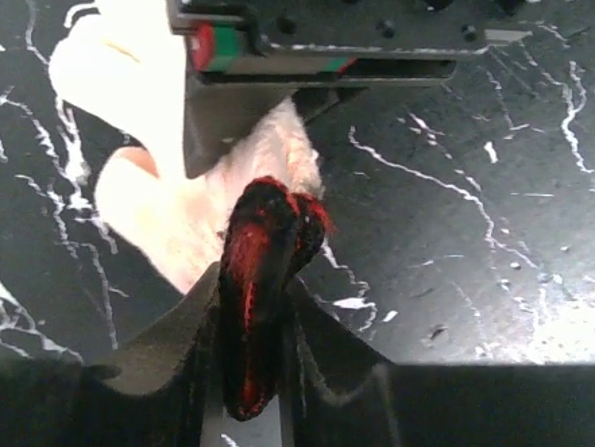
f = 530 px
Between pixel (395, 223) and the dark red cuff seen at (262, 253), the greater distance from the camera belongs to pixel (395, 223).
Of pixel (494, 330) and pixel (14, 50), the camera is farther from pixel (14, 50).
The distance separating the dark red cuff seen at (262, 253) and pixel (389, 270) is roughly 4.8 inches.
